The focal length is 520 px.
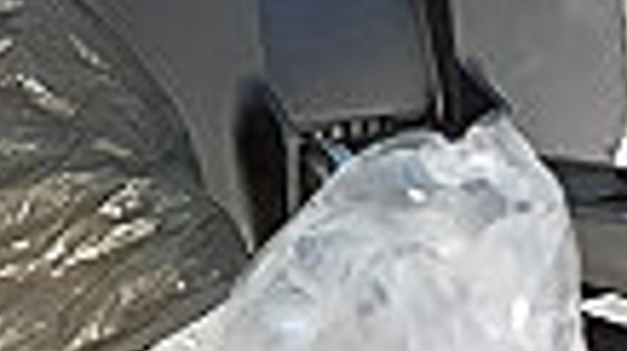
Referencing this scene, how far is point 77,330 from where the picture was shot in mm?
121

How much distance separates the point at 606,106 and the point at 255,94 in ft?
1.393

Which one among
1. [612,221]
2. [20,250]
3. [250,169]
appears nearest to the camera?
[20,250]

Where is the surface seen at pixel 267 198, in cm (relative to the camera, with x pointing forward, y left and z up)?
(38.6, 3.5, -1.7)

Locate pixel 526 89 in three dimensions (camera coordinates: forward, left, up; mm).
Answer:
(548, -208, 85)

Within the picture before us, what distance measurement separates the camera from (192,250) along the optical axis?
13.7 centimetres

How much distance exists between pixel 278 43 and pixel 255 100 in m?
0.074

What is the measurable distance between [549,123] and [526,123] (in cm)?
3.3

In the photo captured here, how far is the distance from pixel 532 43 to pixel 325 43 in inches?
8.62

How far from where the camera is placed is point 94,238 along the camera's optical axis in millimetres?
127

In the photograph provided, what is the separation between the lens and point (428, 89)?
52.3 cm

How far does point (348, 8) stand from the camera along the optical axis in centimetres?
48.2

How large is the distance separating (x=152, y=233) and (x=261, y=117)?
25.6 centimetres

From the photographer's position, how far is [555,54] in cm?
56.6

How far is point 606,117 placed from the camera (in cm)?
61.6

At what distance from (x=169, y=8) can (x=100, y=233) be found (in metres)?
0.295

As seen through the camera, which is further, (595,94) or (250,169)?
(595,94)

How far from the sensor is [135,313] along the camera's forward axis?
0.416ft

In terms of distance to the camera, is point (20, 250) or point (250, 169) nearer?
point (20, 250)

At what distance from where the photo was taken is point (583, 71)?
591 millimetres

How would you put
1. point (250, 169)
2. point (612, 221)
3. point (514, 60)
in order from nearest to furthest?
point (612, 221) < point (250, 169) < point (514, 60)

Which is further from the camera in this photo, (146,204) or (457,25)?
(457,25)

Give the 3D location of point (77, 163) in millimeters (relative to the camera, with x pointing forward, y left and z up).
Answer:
(131, 62, 3)
